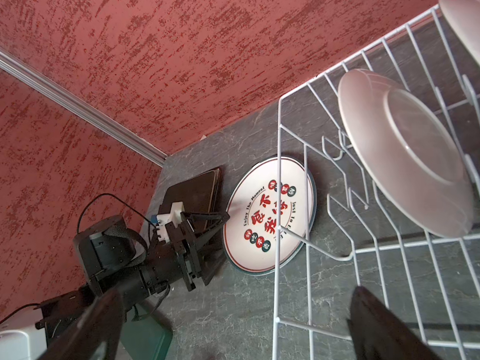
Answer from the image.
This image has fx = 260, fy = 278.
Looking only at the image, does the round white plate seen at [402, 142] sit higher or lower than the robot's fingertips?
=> higher
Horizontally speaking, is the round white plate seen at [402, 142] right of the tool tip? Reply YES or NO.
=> YES
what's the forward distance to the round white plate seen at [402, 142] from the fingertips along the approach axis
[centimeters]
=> 14.1 centimetres
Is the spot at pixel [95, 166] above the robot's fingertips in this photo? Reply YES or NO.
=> YES
